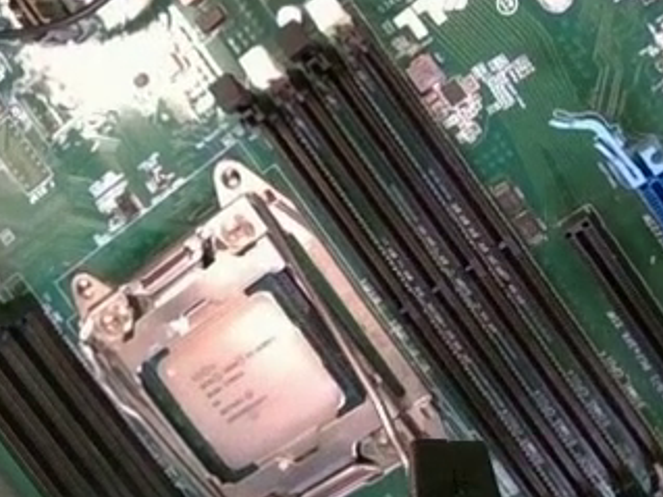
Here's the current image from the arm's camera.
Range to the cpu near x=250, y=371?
0.223 metres
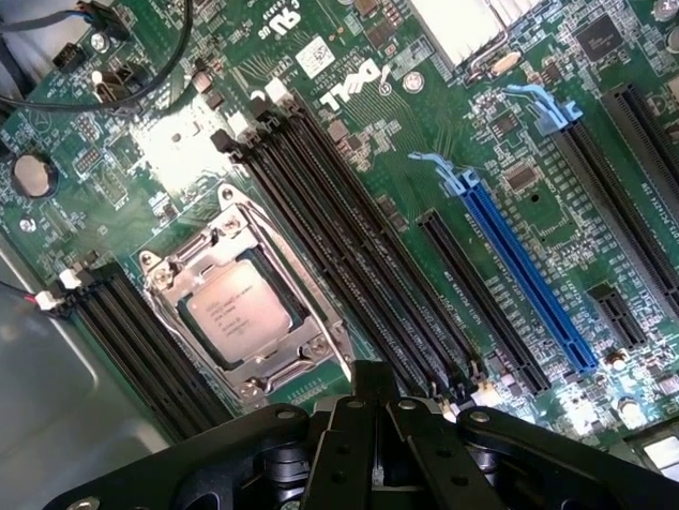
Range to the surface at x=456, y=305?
0.186 metres
